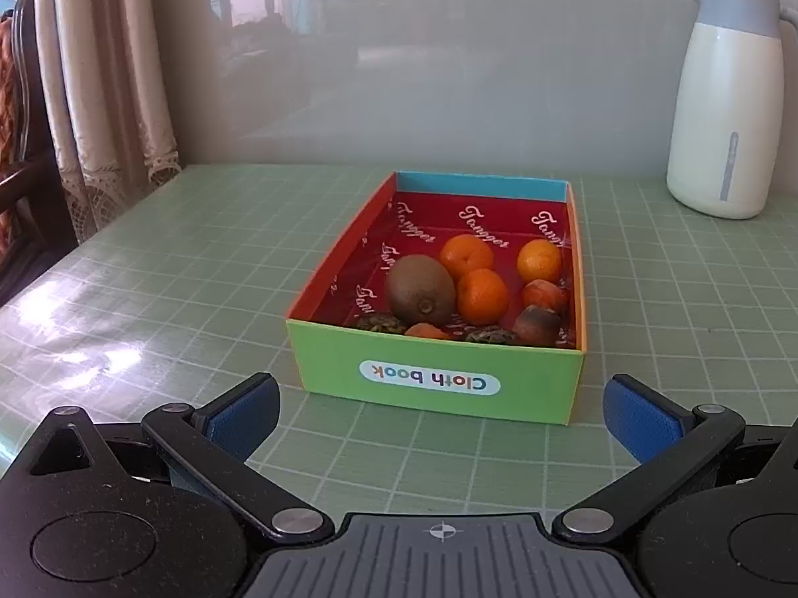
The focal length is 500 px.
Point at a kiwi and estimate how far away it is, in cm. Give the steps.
Position in the image: (419, 287)
Opposite edges: (385, 286), (454, 293)
Size in pixels = √((454 - 385)² + (293 - 286)²) = 69 px
True size ≈ 4.7 cm
Depth = focal length · true size / size in pixels = 500 · 4.7 / 69 = 34.1 cm
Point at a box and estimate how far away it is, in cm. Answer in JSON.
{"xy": [419, 209], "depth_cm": 47.5}
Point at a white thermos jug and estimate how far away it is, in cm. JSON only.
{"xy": [728, 104], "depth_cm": 43.5}
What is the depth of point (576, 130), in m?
0.607
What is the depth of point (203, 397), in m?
0.288
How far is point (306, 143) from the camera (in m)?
0.692
